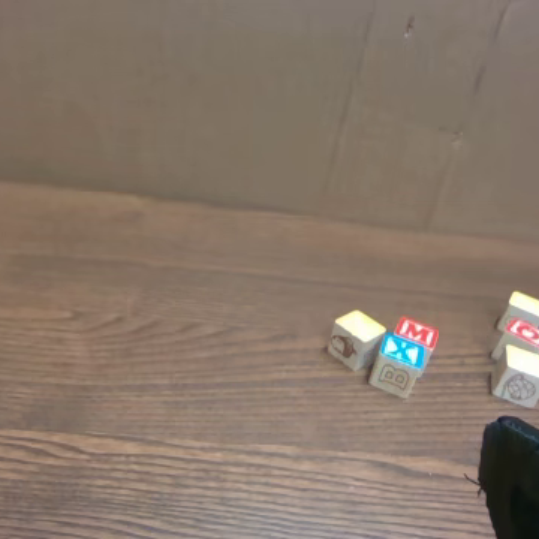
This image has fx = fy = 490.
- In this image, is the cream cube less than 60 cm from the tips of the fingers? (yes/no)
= yes
